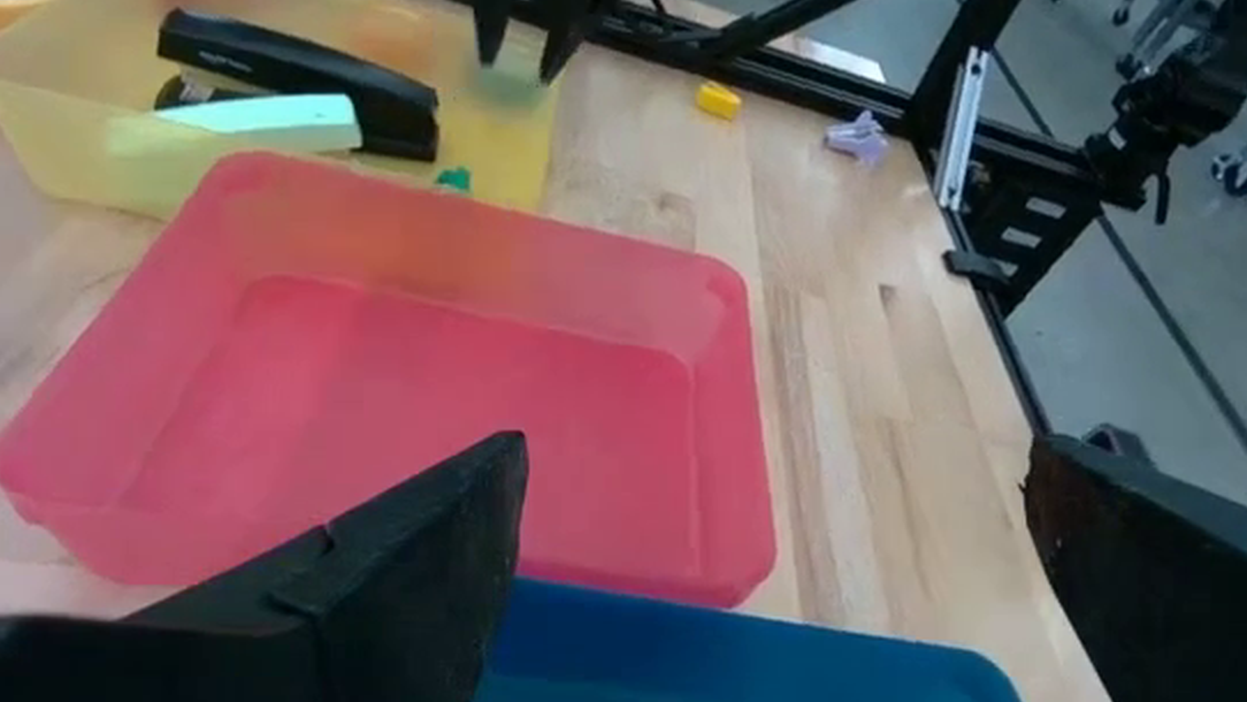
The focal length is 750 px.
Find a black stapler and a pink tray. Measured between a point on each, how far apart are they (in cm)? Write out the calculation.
Black stapler: pixel (251, 56), depth ≈ 41.6 cm
Pink tray: pixel (355, 321), depth ≈ 37.6 cm
Gap in the image plane ≈ 16.9 cm
Depth gap = 41.6 - 37.6 = 4.0 cm
Total distance = sqrt(gap in the image plane^2 + depth gap^2) = sqrt(16.9^2 + 4.0^2) = 17.4 cm
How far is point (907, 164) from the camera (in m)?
0.72
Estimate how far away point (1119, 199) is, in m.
0.82
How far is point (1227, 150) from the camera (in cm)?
377.8
